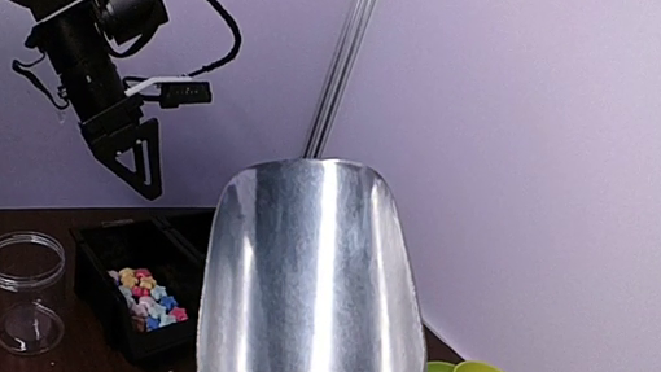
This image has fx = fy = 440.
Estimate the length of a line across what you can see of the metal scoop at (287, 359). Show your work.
Actual size ≈ 5.7 cm
Edge pixels: (197, 359), (424, 359)
Apparent size = 424 - 197 = 227 px
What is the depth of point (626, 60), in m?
0.433
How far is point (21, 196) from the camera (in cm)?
63.5
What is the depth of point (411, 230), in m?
0.739
